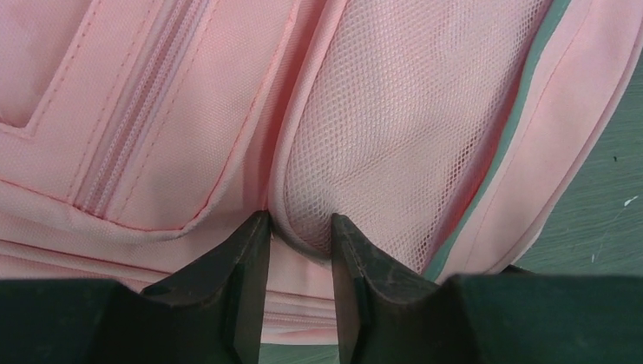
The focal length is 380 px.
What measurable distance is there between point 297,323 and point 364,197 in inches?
2.64

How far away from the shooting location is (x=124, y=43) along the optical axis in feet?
0.36

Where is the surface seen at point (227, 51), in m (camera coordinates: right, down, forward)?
(-0.032, -0.044, 0.125)

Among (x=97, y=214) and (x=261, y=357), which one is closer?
(x=97, y=214)

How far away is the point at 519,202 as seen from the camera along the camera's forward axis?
19.5 centimetres

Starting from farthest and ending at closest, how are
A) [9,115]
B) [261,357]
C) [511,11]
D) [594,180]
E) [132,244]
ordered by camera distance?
[594,180]
[261,357]
[511,11]
[132,244]
[9,115]

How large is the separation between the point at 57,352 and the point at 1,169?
0.337ft

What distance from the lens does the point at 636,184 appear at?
0.46 meters

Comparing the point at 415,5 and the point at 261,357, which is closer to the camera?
the point at 415,5

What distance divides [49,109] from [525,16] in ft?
0.62

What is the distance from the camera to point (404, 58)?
0.478 feet

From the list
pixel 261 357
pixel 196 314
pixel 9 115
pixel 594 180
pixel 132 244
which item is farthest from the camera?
pixel 594 180

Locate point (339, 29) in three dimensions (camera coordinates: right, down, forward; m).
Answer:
(0.006, -0.055, 0.134)

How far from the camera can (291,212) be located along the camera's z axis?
13.8 cm

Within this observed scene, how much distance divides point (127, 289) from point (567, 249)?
46.9 cm

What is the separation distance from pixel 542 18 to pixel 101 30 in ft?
0.59

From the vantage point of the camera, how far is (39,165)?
0.10 meters

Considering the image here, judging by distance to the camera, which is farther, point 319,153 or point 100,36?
point 319,153

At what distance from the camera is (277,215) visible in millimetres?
138

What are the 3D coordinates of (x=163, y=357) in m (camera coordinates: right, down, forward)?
(-0.019, 0.021, 0.045)

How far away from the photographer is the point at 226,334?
66 millimetres

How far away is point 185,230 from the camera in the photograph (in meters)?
0.13

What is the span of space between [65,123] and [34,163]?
0.048 feet
